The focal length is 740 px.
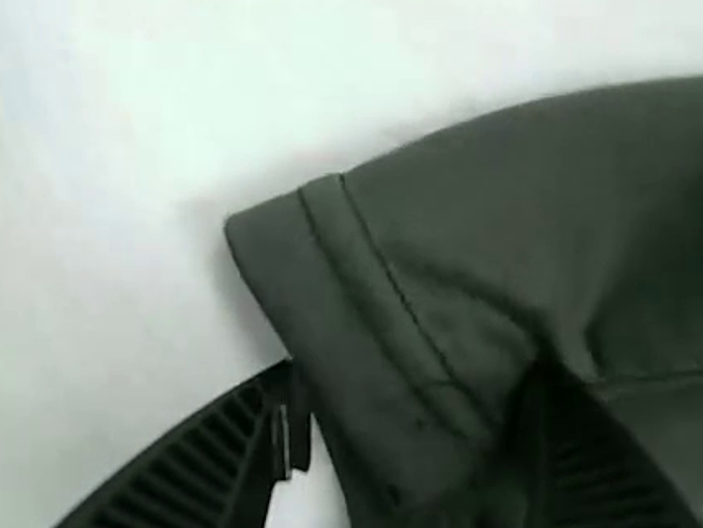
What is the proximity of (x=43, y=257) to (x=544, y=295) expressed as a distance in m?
0.091

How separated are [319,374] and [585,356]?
1.79 inches

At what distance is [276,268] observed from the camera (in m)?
0.129

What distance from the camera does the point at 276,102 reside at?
12.7cm

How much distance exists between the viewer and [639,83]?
12.2 centimetres

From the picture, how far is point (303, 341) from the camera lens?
0.422ft

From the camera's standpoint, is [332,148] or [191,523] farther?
[332,148]

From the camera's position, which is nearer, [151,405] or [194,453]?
[194,453]

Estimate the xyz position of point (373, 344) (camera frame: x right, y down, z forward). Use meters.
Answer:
(0.004, 0.014, 0.127)

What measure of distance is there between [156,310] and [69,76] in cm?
4.4

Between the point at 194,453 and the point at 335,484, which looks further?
the point at 335,484

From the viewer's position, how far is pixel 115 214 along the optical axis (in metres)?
0.135

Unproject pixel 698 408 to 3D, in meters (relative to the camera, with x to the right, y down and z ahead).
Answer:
(0.059, 0.025, 0.128)

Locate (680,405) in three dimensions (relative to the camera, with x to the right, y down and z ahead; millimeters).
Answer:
(56, 24, 128)

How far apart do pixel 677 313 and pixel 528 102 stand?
0.139ft

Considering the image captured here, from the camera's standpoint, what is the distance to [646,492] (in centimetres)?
9.4

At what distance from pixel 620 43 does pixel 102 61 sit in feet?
0.282

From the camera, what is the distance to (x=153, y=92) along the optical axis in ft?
0.424

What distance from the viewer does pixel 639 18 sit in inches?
4.62

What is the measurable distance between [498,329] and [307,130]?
47mm

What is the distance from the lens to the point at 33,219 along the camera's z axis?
5.38 inches
